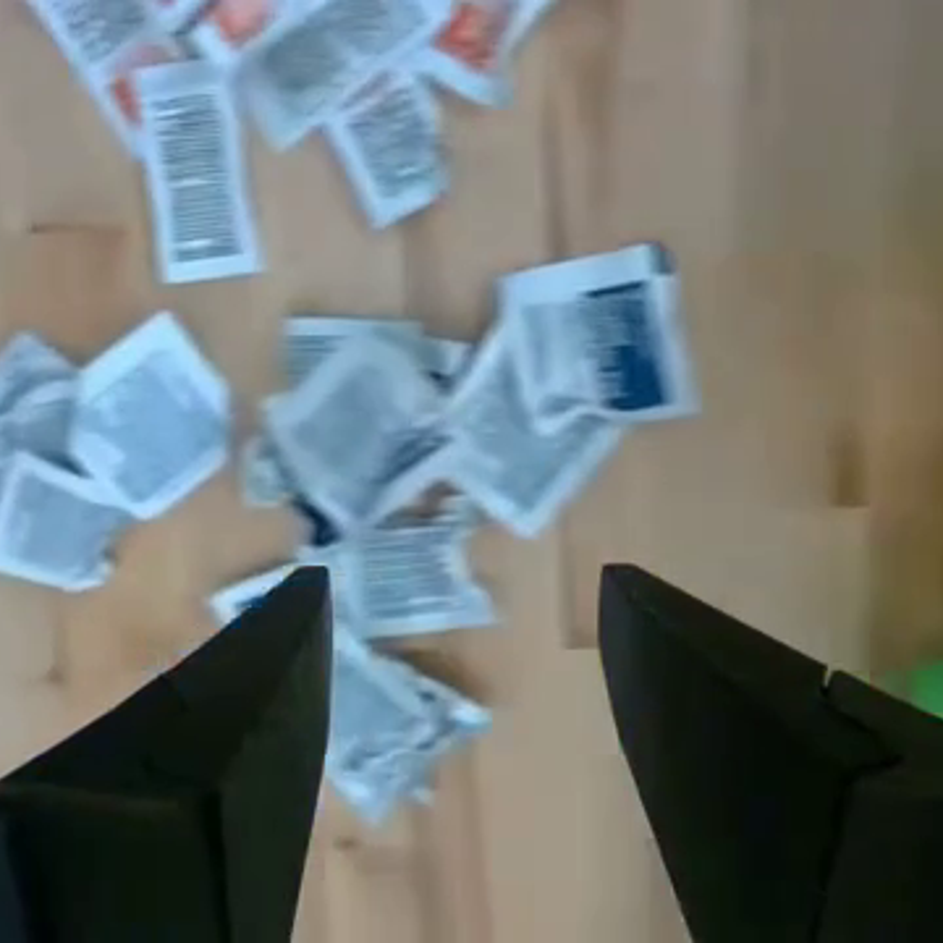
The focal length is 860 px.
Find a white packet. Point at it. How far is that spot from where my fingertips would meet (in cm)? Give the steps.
Where the fingertips would meet: pixel (487, 616), depth ≈ 10.9 cm
White packet: pixel (150, 428), depth ≈ 28.4 cm
Forward = object depth - fingertip depth = 28.4 - 10.9 = 17.5 cm
Right of the fingertips ≈ -9.5 cm
Down from the fingertips ≈ -3.3 cm
Distance = sqrt(forward^2 + right^2 + down^2) = sqrt(17.5^2 + (-9.5)^2 + (-3.3)^2) = 20.2 cm
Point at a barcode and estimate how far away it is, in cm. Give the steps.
Position in the image: (189, 113)
Edges: (184, 94), (208, 257)
Span in the image = sqrt((208 - 184)^2 + (257 - 94)^2) = 165 px
Actual span ≈ 4.9 cm
Depth = focal length * actual span / span in the image = 860 * 4.9 / 165 = 25.5 cm
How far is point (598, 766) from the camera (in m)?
0.298
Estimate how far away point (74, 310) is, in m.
0.289
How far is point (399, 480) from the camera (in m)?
0.270
